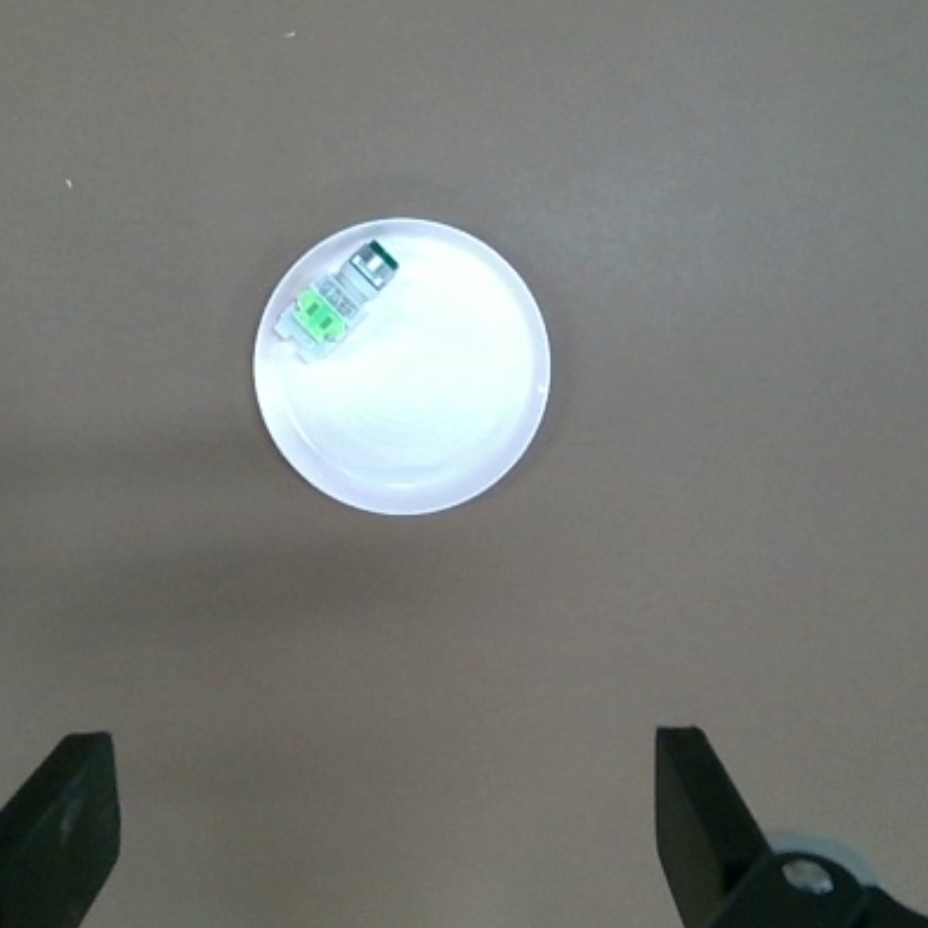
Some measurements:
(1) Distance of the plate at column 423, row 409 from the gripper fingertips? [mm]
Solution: 426
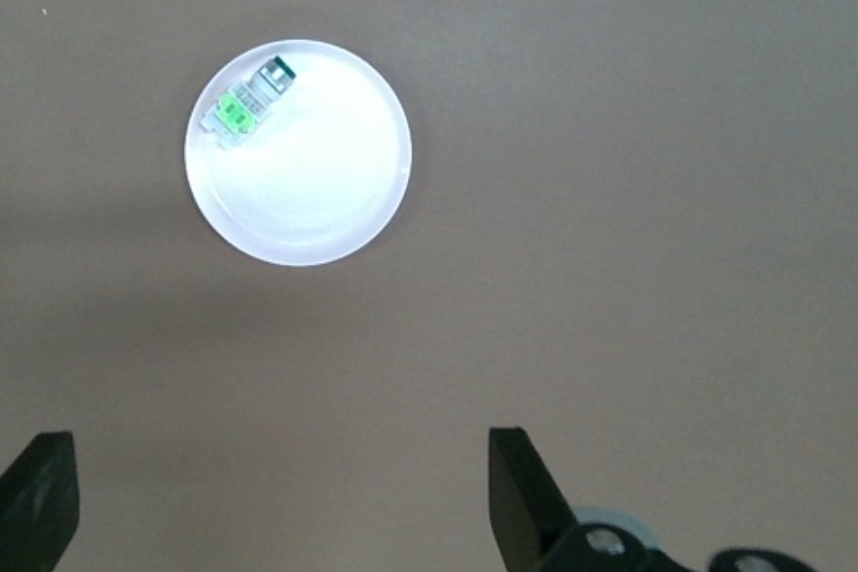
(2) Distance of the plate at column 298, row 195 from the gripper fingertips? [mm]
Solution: 427
